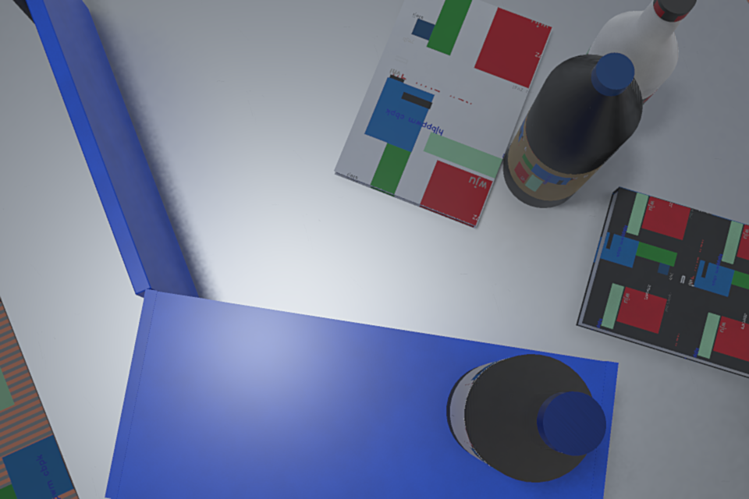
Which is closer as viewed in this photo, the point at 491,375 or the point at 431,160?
the point at 491,375

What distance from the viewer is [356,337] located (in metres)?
0.739

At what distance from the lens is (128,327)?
3.226 ft

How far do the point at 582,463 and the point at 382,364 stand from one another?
0.579 ft

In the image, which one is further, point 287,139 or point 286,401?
point 287,139

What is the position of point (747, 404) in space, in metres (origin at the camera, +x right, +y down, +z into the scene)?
(0.397, 0.165, 0.970)

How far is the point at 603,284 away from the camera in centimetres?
95.9

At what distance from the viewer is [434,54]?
101.6 centimetres

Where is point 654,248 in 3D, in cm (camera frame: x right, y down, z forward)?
(29.7, -0.1, 96.6)

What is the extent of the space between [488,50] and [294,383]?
0.476 m

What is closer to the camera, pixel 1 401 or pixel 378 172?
pixel 378 172

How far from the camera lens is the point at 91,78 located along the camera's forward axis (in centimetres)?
87.0

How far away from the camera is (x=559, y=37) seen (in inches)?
40.74

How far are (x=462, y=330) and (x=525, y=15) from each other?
1.208ft

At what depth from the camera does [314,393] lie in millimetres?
732

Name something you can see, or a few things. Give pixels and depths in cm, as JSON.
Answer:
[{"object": "bottle", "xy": [526, 417], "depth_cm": 47.9}]

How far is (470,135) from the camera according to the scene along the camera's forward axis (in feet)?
3.284

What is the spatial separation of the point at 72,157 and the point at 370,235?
34.3cm
